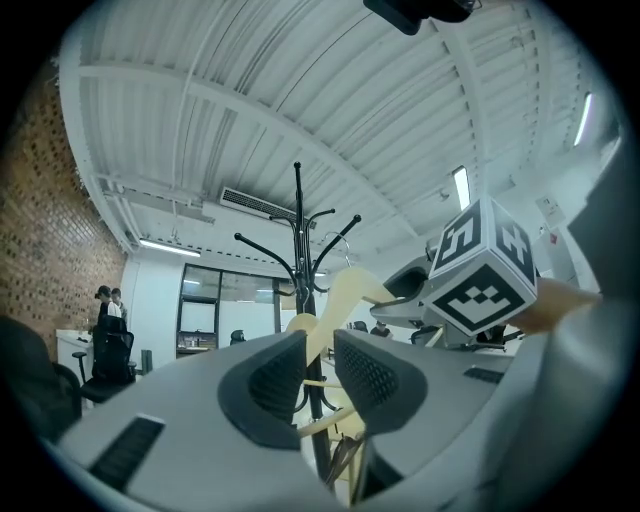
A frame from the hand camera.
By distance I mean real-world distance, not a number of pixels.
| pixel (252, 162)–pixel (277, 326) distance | 4.91 metres |
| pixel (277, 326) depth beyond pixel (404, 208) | 1.96 metres |
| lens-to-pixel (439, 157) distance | 1.83 metres |
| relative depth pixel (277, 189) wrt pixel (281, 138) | 0.74 metres |
